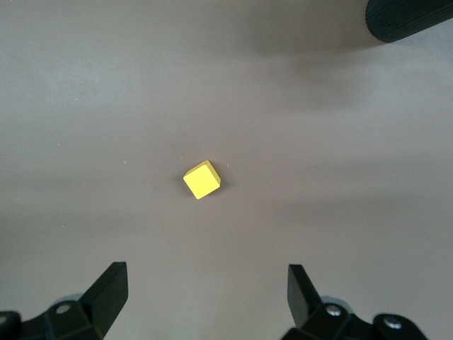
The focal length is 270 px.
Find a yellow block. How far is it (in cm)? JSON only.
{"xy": [202, 178], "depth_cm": 48.5}
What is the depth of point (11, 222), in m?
0.562
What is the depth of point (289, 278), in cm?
14.4
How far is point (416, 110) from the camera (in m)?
0.510
